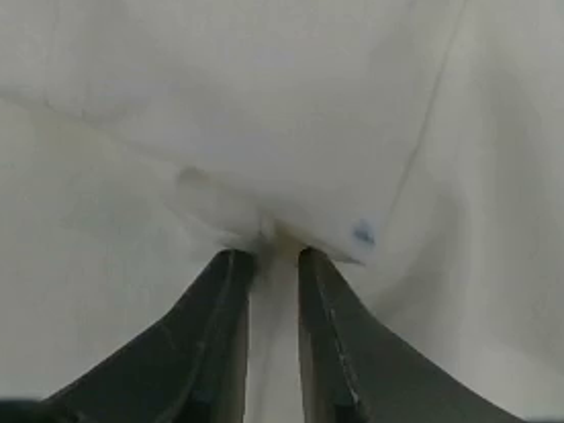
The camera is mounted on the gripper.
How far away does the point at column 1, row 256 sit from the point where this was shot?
I'd say 15.9 cm.
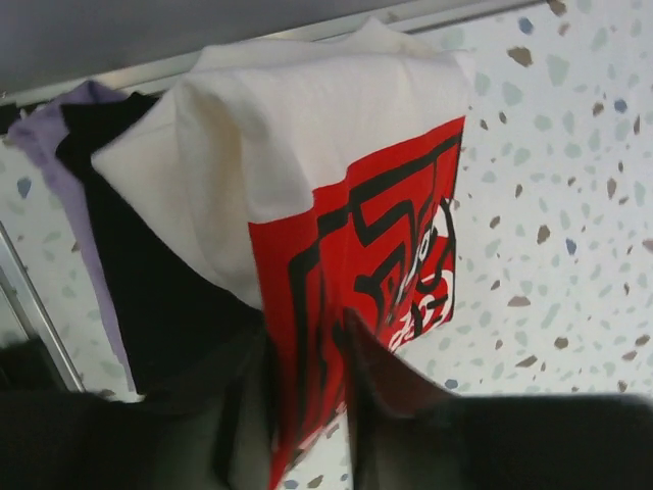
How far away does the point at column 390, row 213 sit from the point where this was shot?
I'd say 17.7 cm.
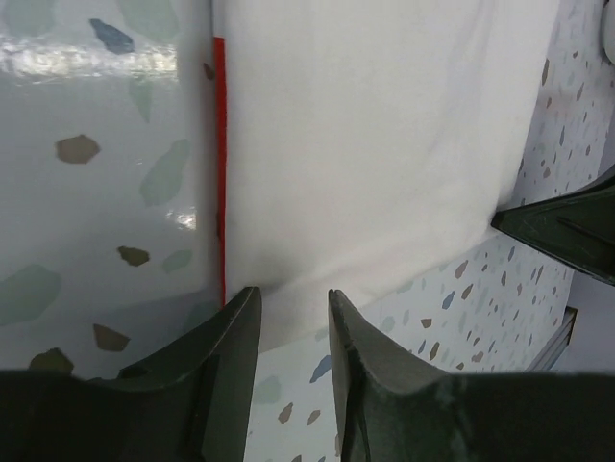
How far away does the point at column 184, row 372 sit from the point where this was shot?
I'd say 7.1 cm.
